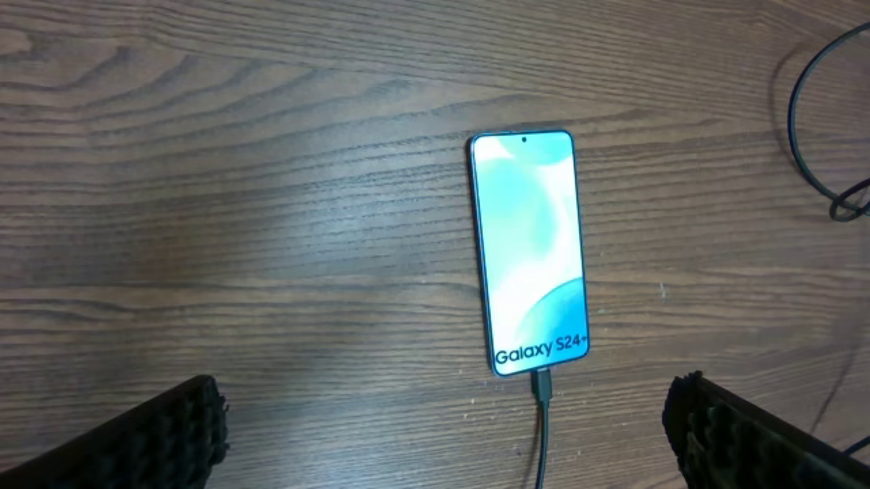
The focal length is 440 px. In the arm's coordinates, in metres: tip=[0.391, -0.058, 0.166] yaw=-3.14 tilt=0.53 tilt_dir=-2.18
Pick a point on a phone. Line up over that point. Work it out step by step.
Phone: at (524, 175)
Going straight down, the gripper lands at: (338, 294)
Offset right in the image ~ 0.114 m
Offset up in the image ~ 0.074 m
Image right, in the arm's axes = (cos(yaw), sin(yaw)) = (cos(-3.14), sin(-3.14)) = (-1.000, -0.002)
Image up, in the arm's axes = (-sin(yaw), cos(yaw)) = (0.002, -1.000)
Move = offset right * image right + offset up * image up = 0.114 * (-1.000, -0.002) + 0.074 * (0.002, -1.000) = (-0.114, -0.074) m
Target = tip + move = (0.391, -0.058) + (-0.114, -0.074) = (0.277, -0.132) m
Distance to move = sqrt((-0.114)**2 + (-0.074)**2) = 0.136 m
Already lined up (within 0.02 m)? 0.136 >= 0.02, so no
